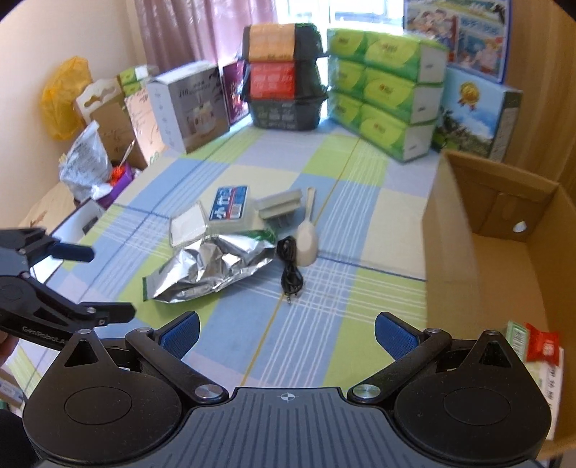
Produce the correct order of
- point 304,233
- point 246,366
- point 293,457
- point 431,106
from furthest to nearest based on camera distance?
point 431,106 > point 304,233 > point 246,366 > point 293,457

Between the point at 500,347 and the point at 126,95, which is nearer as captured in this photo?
the point at 500,347

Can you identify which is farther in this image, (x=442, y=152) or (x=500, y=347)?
(x=442, y=152)

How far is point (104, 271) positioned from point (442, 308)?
46.0 centimetres

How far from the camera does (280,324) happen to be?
29.1 centimetres

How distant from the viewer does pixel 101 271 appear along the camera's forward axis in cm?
35.7

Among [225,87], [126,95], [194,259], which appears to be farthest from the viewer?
[126,95]

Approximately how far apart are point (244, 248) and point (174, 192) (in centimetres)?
24.9

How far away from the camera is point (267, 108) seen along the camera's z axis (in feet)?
1.794

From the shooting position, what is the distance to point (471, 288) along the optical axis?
0.167 meters

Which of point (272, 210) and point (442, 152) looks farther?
point (272, 210)

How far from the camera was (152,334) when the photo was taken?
85 mm

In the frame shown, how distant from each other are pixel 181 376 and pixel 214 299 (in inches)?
10.40

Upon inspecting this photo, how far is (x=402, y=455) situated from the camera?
36 millimetres

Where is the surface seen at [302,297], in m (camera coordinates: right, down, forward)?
(0.018, 0.057, 0.313)

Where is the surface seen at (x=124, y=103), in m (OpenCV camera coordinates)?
(-0.710, -0.638, 0.894)

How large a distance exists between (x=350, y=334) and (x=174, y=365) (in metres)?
0.240

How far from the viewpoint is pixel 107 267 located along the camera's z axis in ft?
1.187

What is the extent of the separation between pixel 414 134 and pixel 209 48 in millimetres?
1422

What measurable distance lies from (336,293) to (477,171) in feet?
0.802

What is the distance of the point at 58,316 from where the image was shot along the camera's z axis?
12.8 centimetres

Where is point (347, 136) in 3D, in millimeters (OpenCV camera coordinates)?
(136, -251, 557)

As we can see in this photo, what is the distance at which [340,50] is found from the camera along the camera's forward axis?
0.455 m
